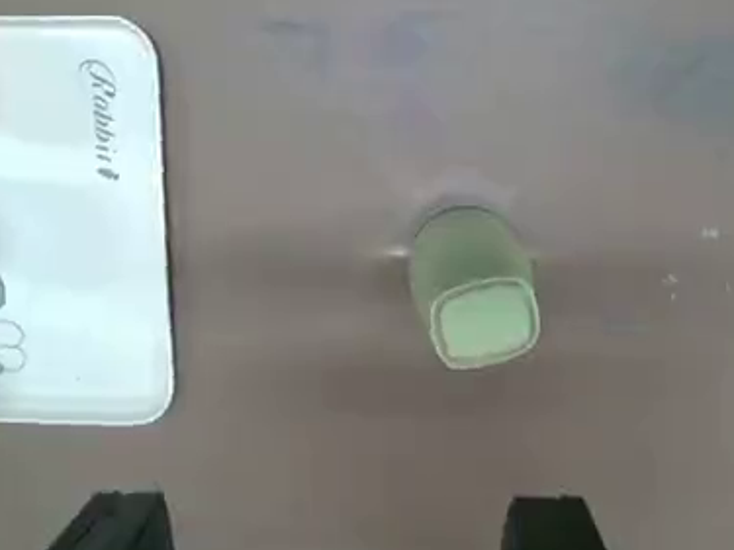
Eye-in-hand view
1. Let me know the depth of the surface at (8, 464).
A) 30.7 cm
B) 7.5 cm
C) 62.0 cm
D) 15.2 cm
C) 62.0 cm
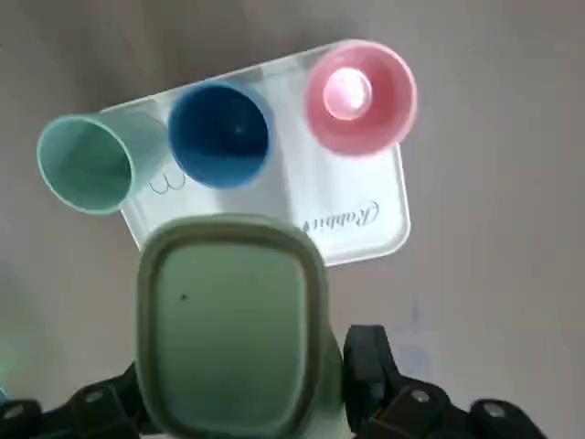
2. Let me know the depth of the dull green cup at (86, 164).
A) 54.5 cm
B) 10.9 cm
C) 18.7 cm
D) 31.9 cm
D) 31.9 cm
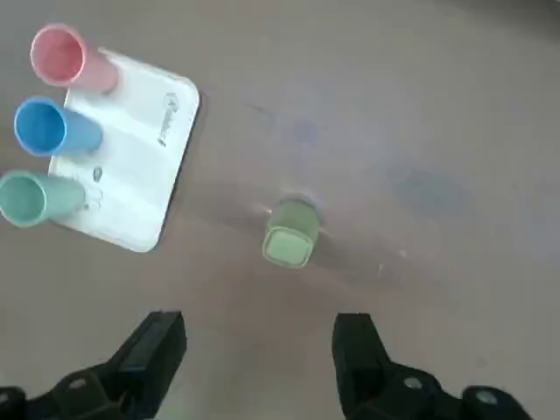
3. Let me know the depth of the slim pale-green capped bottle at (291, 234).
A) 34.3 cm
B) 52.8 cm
A) 34.3 cm
